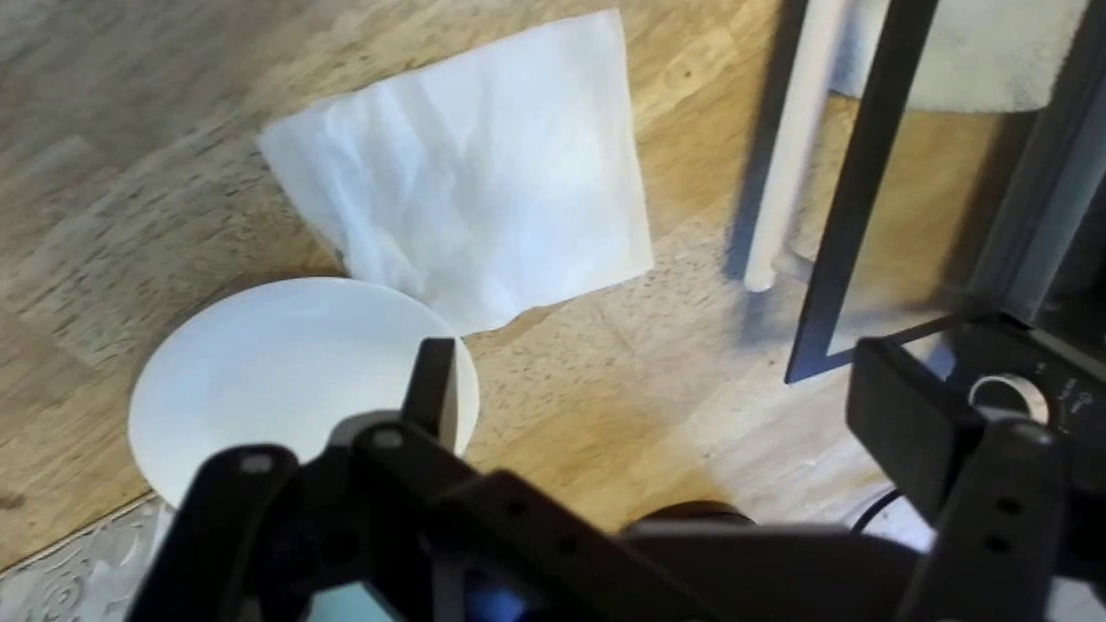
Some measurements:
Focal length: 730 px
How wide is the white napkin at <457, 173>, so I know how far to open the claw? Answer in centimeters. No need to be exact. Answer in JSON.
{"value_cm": 15}

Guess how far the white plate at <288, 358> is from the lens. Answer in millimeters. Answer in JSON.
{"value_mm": 362}

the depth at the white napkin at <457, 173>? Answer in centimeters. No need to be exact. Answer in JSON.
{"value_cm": 34}

